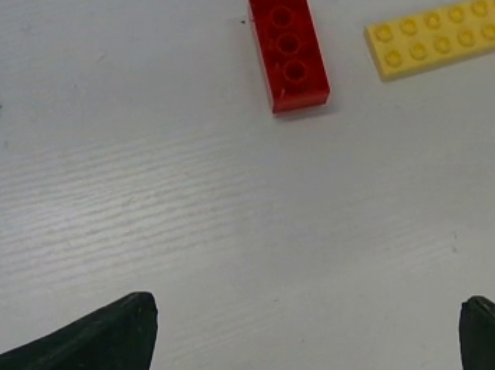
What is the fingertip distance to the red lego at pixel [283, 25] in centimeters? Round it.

21

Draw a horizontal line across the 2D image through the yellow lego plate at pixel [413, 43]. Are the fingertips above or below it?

below

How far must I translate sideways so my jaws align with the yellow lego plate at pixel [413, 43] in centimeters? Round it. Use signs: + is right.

6

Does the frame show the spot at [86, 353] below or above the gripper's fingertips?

below

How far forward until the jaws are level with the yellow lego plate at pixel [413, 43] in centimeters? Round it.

21

